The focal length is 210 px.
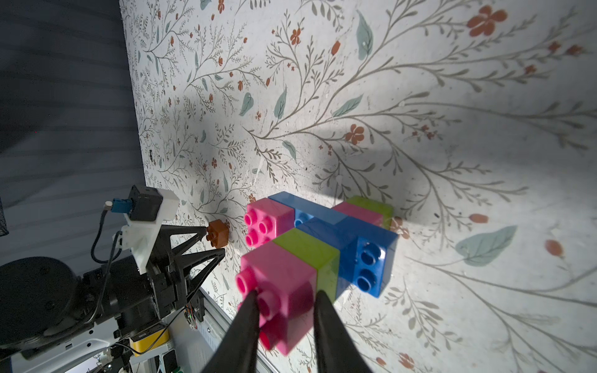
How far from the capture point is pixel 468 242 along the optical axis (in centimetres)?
13.3

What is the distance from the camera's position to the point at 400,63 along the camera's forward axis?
14.3 centimetres

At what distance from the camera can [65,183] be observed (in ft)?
1.848

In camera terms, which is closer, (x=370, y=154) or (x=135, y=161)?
(x=370, y=154)

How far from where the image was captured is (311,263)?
9.6 cm

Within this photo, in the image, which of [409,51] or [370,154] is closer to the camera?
[409,51]

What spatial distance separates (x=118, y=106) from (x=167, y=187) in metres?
0.304

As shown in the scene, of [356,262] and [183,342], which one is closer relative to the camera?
[356,262]

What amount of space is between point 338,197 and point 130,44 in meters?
0.685

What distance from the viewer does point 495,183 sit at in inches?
4.74

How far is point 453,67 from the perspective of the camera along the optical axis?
0.125 metres

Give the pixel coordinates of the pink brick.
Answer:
[284,274]

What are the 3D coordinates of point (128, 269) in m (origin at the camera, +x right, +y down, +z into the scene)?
(-0.200, 0.101, 0.259)

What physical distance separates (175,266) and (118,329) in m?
0.295

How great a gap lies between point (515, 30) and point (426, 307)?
6.59 inches

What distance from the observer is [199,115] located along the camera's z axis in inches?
13.80

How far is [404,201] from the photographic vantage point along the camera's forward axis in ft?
0.507

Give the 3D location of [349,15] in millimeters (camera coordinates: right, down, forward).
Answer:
(46, -121, 161)
